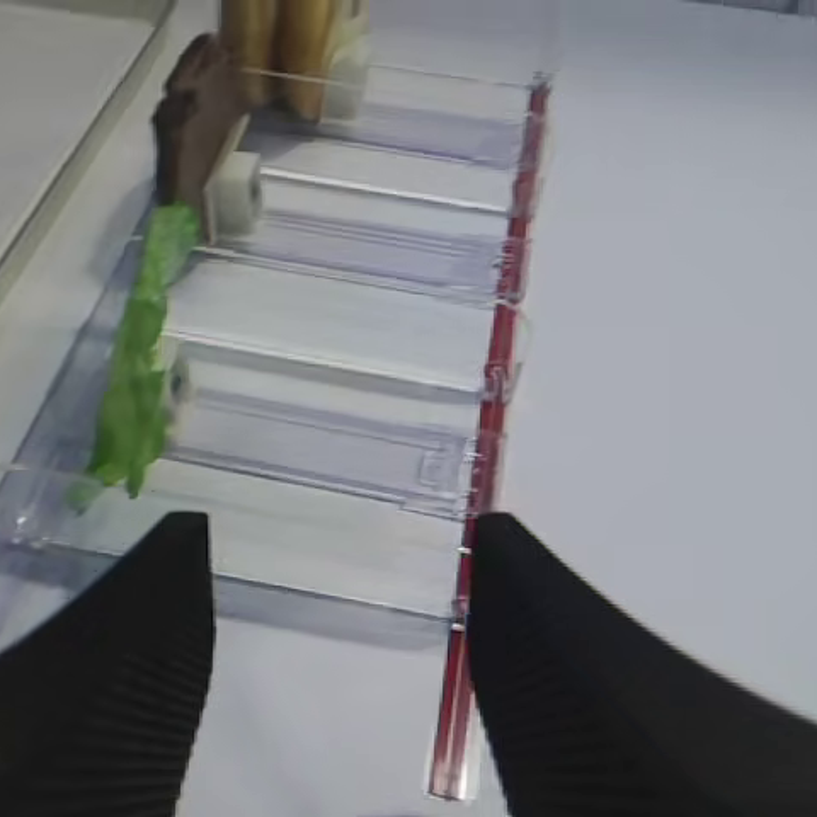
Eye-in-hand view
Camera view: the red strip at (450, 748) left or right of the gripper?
Right
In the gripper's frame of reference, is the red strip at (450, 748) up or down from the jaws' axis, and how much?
Down: 14.5 centimeters
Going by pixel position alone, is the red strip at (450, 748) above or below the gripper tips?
Below
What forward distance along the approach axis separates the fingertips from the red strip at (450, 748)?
10.7 centimeters
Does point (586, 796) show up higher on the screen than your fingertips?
No
